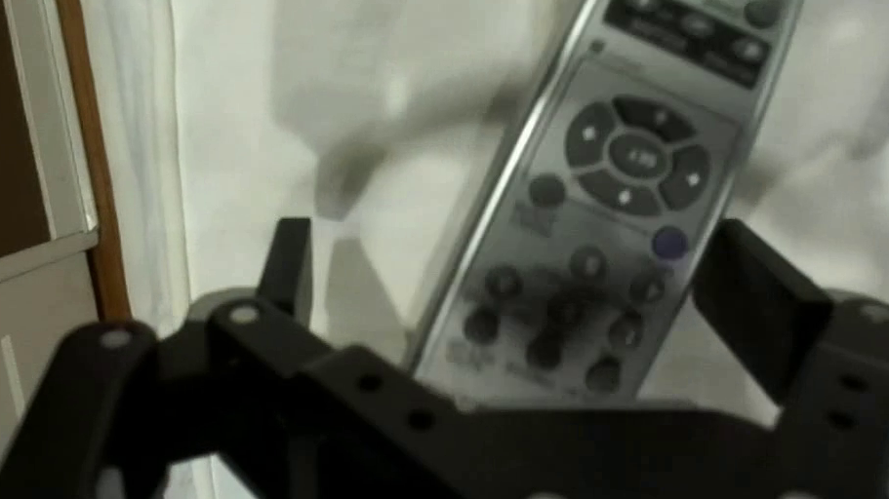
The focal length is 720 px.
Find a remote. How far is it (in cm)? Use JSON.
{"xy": [557, 297], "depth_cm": 14.7}
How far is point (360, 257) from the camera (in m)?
0.203
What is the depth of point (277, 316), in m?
0.115
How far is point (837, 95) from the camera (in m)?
0.176
